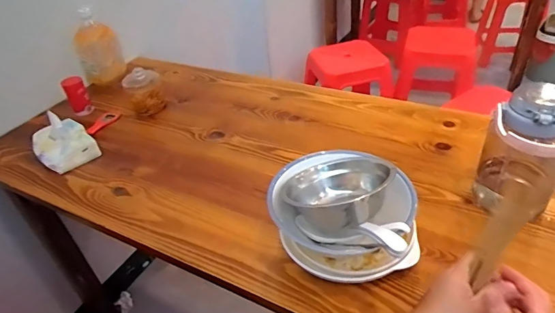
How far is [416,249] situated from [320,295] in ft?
0.480

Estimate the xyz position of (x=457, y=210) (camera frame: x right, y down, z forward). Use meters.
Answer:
(0.286, 0.085, 0.626)

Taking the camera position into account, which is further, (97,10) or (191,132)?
(97,10)

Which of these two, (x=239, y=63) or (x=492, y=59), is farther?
(x=492, y=59)

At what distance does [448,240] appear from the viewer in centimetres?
58.8

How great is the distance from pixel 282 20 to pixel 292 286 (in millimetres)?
1815

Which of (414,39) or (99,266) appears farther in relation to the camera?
(414,39)

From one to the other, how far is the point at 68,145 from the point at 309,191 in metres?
0.524

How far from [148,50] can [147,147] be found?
70.2 cm

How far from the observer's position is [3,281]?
1.109 metres

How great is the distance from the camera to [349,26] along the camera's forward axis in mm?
2739

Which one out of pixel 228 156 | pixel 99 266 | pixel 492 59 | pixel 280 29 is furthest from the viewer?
pixel 492 59

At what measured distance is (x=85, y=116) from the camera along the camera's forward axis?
0.970 metres

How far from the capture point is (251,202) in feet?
2.268

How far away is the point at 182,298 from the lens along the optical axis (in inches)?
52.56

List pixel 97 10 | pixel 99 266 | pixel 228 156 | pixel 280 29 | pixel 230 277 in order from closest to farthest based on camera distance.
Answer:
pixel 230 277 → pixel 228 156 → pixel 97 10 → pixel 99 266 → pixel 280 29

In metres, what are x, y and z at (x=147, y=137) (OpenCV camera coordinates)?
(-0.285, -0.043, 0.864)

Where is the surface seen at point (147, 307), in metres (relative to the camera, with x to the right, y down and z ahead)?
(-0.444, 0.514, 1.347)

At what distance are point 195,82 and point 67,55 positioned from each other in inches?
14.02

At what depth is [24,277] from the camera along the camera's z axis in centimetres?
113.8

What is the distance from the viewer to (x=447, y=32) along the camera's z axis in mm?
1755

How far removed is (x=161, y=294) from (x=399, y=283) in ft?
3.432

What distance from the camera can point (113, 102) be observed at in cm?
97.1
